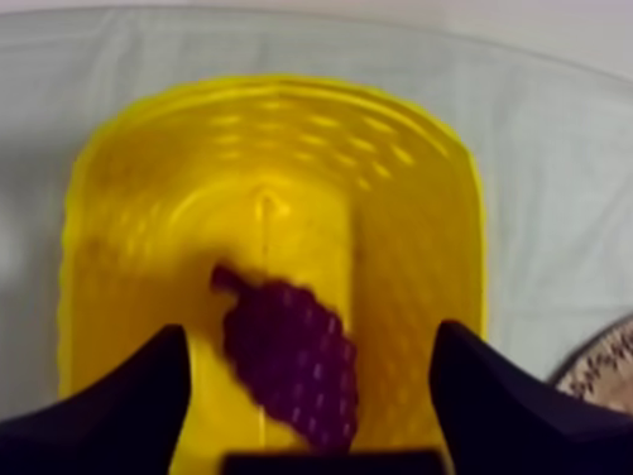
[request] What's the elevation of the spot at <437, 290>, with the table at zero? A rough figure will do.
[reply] about 7 centimeters
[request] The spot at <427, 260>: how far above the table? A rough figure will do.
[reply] about 6 centimeters
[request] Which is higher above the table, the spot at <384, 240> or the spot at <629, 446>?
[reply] the spot at <629, 446>
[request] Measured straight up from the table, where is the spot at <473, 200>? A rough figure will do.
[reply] about 11 centimeters
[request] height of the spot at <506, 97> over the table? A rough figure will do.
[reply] about 0 centimeters
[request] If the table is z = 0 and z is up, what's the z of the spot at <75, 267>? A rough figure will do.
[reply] about 11 centimeters
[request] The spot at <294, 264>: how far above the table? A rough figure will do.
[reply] about 0 centimeters
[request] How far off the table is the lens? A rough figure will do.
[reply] about 32 centimeters
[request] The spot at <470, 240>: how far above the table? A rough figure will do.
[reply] about 10 centimeters
